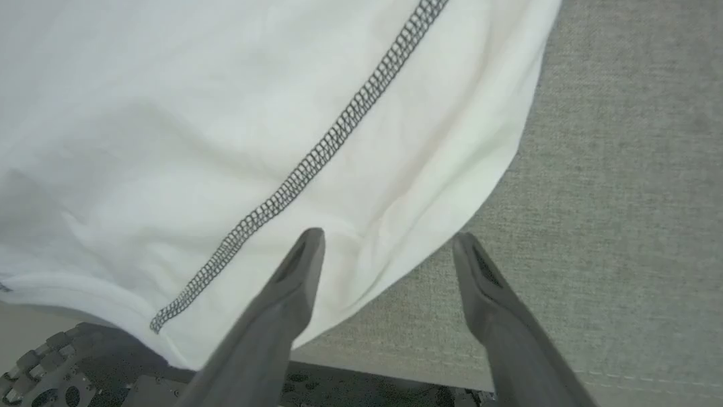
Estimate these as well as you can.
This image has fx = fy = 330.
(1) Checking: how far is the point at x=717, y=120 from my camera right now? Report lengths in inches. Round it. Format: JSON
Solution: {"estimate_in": 4}
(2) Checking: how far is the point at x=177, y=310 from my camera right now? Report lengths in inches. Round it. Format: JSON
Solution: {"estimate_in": 6}
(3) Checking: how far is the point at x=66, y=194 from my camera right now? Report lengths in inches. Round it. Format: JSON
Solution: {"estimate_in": 6}
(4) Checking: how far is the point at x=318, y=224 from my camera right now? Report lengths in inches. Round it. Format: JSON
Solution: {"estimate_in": 5}
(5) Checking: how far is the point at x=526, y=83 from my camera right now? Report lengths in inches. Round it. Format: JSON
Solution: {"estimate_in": 4}
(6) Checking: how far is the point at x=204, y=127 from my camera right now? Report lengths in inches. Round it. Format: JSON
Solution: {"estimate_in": 5}
